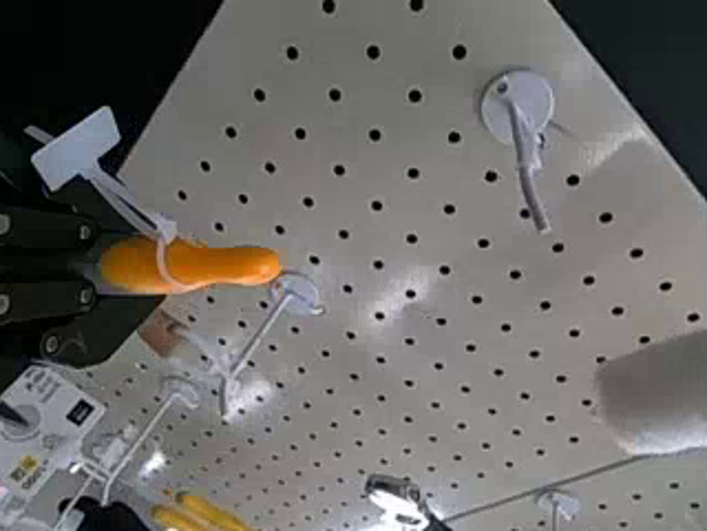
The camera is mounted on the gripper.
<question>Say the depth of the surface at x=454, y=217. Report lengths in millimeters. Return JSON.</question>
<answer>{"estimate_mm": 269}</answer>
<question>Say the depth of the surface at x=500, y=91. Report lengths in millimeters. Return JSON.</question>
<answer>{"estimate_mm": 226}</answer>
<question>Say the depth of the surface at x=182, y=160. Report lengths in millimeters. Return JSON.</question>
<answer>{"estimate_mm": 285}</answer>
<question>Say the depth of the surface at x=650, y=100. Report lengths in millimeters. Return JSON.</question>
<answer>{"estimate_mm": 231}</answer>
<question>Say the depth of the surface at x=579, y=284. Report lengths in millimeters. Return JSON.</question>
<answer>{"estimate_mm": 276}</answer>
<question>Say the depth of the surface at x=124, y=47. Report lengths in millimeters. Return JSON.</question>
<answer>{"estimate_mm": 275}</answer>
